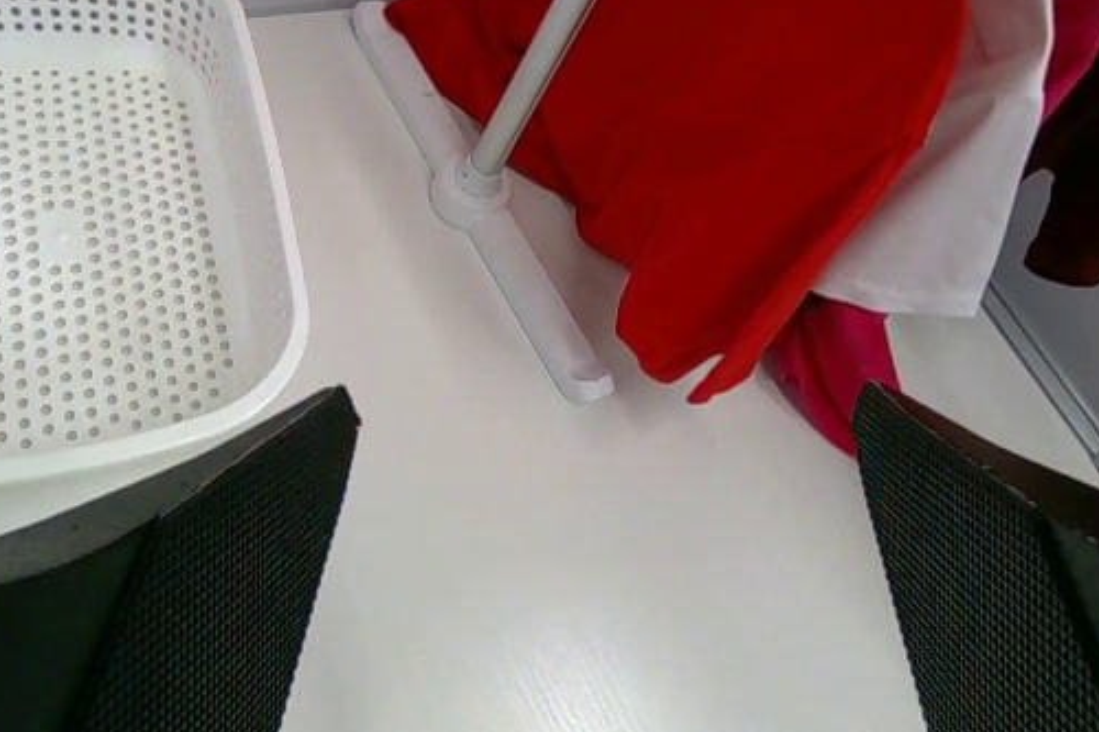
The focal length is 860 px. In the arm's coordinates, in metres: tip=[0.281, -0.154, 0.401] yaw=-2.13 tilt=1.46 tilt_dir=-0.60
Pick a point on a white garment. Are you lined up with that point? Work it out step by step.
White garment: at (922, 256)
Spot straight below the gripper: (349, 701)
Gap right in the image ≈ 0.253 m
Gap up in the image ≈ 0.209 m
Image right, in the arm's axes = (cos(yaw), sin(yaw)) = (cos(-2.13), sin(-2.13)) = (-0.531, -0.848)
Image up, in the arm's axes = (-sin(yaw), cos(yaw)) = (0.848, -0.531)
Move = gap right * image right + gap up * image up = 0.253 * (-0.531, -0.848) + 0.209 * (0.848, -0.531) = (0.043, -0.326) m
Goal = tip + move = (0.281, -0.154) + (0.043, -0.326) = (0.324, -0.480) m
Length of the move = sqrt(0.043^2 + (-0.326)^2) = 0.329 m
Lined up (within 0.02 m)? 0.329 >= 0.02, so no
